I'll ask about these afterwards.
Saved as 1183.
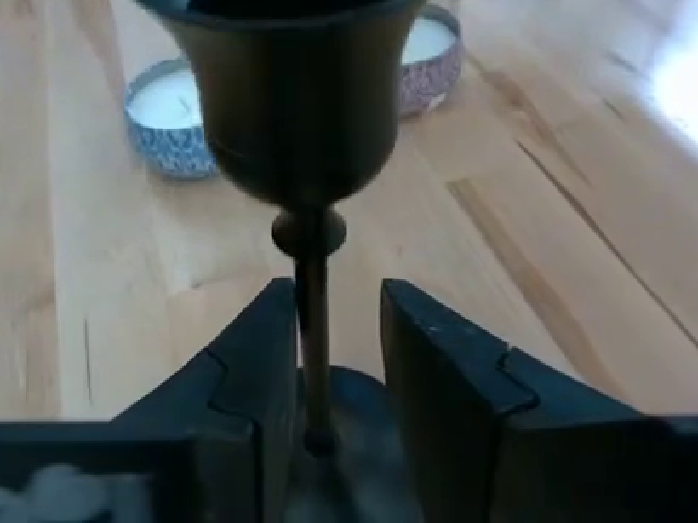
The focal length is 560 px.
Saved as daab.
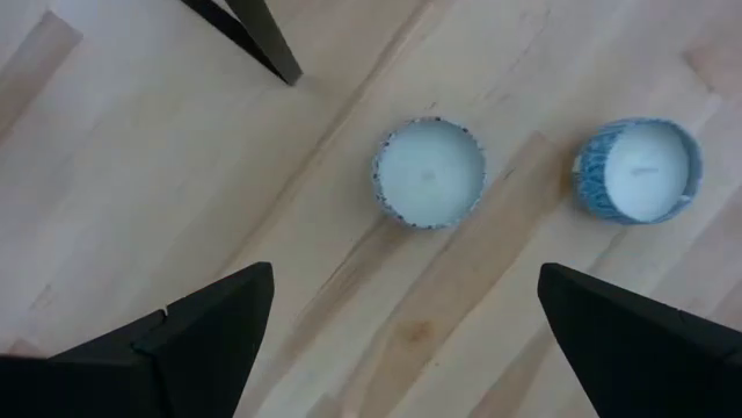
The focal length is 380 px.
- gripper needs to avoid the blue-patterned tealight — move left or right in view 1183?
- right
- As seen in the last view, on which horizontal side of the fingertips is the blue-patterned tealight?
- right
